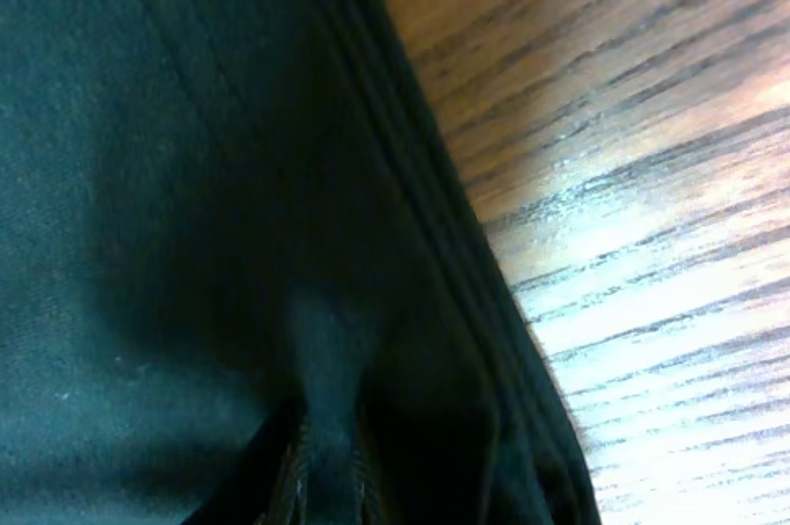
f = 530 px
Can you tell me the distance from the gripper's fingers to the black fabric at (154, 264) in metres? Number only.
0.043
